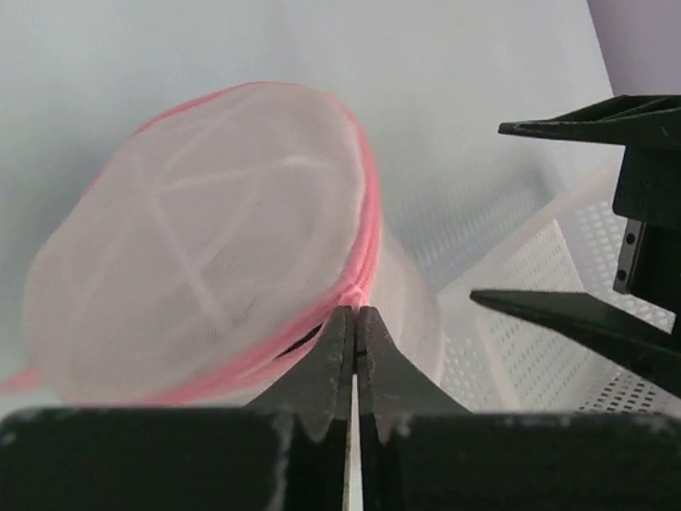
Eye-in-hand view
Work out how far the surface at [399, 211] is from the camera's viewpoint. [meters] The camera is separated from the surface at [399, 211] by 0.456 m.
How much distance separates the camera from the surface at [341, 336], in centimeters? The range from the camera to the surface at [341, 336] is 11.7 cm.
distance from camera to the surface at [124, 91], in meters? Measured from the camera, the surface at [124, 91] is 0.333 m away.
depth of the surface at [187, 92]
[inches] Relative to the camera, the surface at [187, 92] sits at a depth of 14.1 in.
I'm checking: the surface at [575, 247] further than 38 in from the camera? Nope.
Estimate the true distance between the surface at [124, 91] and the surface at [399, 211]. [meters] The Euclidean distance from the surface at [124, 91] to the surface at [399, 211] measures 0.235 m.
